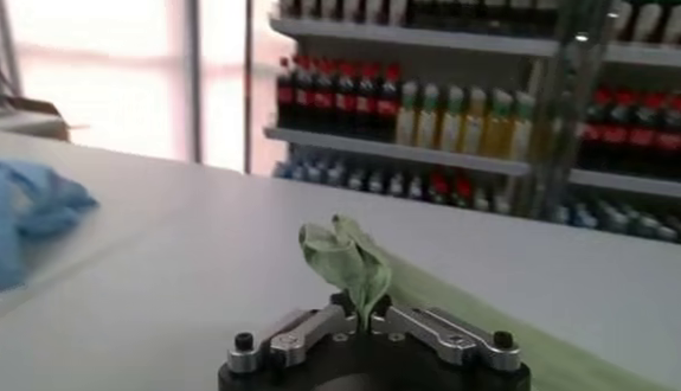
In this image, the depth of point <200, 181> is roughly 61.7 cm.
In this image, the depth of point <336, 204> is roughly 57.8 cm.
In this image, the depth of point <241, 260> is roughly 41.6 cm.
